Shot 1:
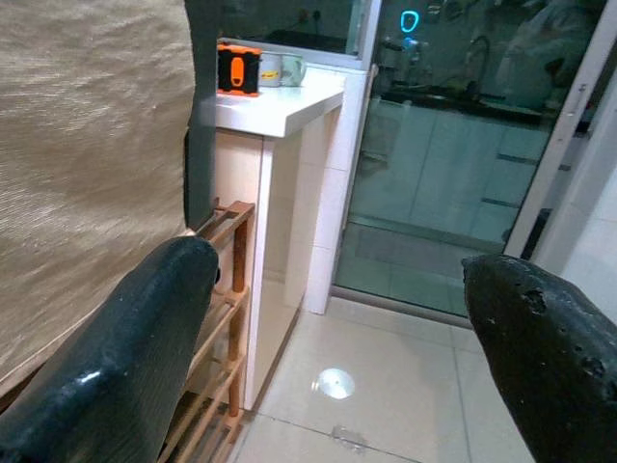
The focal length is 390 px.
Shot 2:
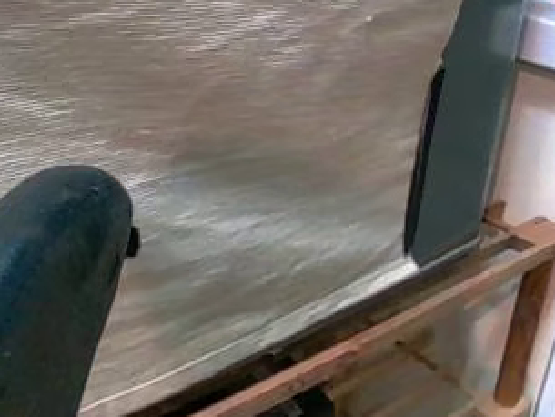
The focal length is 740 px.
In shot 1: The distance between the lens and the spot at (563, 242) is 107 centimetres.
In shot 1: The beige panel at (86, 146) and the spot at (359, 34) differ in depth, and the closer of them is the beige panel at (86, 146).
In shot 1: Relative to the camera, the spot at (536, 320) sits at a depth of 7 centimetres.
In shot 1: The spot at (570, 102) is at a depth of 102 centimetres.
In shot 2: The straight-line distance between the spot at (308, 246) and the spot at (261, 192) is 5 centimetres.
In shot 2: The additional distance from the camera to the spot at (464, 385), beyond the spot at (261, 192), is 33 centimetres.
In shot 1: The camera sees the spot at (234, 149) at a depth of 65 centimetres.
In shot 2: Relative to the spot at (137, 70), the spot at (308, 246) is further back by 11 centimetres.
